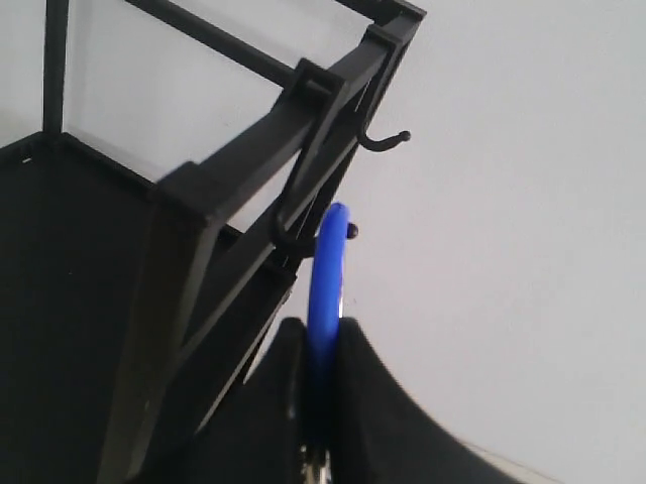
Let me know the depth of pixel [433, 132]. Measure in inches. about 13.7in
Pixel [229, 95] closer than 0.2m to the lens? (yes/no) no
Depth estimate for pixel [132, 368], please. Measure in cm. about 12.0cm
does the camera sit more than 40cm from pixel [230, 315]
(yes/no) no
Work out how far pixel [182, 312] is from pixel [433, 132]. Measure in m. about 0.275m
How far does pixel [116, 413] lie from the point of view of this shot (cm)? about 13.4cm
